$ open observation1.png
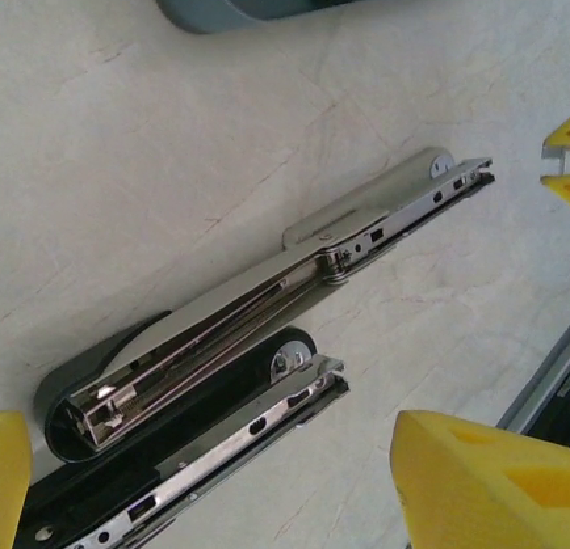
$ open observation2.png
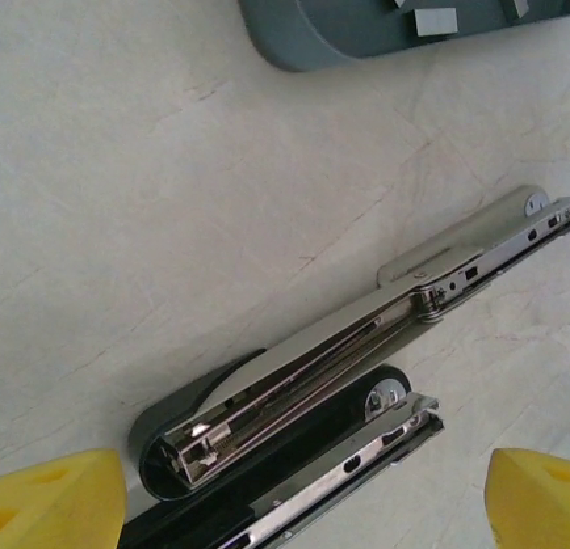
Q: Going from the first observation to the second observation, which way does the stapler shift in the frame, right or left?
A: right
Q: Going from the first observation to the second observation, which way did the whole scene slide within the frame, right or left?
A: right
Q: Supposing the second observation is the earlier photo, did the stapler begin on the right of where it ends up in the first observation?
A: yes
